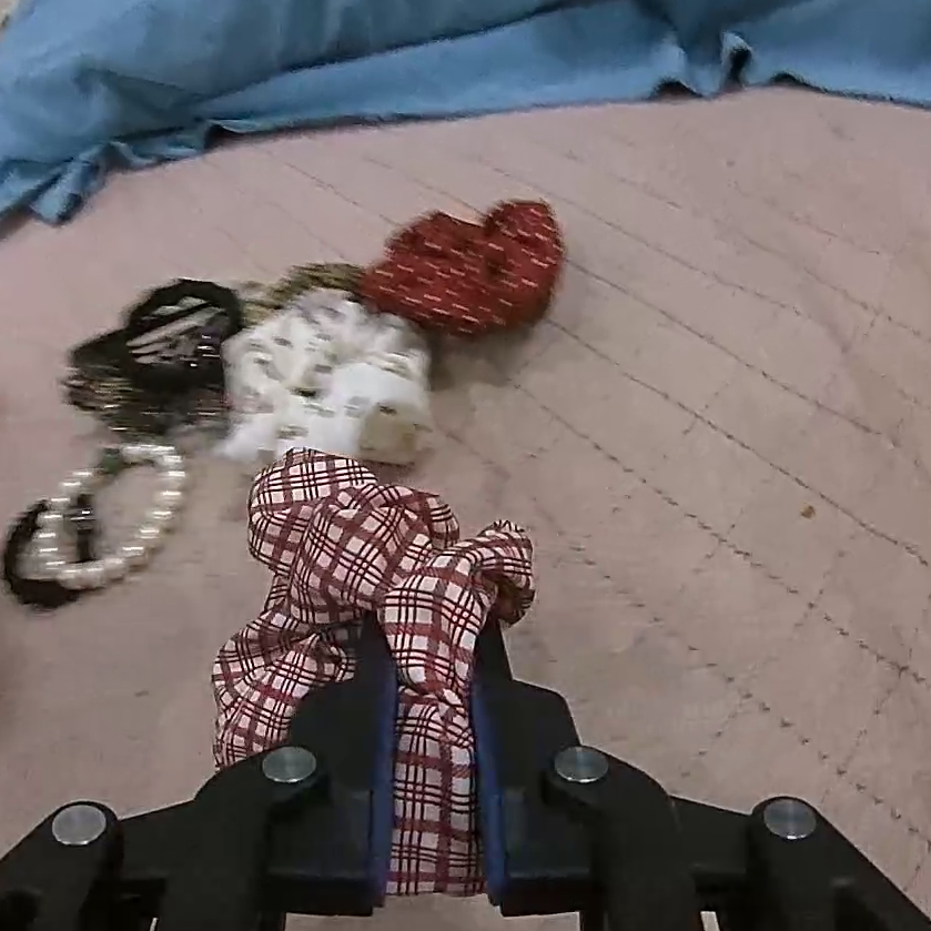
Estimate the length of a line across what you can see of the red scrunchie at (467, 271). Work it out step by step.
Actual size ~ 8.1 cm
Opposite edges: (355, 288), (564, 260)
Size in the image = sqrt((564 - 355)**2 + (288 - 260)**2) = 211 px
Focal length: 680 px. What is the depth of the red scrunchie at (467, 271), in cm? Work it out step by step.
Depth = focal length * actual size / size in the image = 680 * 8.1 / 211 = 26.1 cm
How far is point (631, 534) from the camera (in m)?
0.203
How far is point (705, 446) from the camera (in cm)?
21.5
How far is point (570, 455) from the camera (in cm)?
22.8
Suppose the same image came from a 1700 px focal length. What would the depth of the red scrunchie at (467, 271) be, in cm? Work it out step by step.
Depth = focal length * actual size / size in the image = 1700 * 8.1 / 211 = 65.3 cm
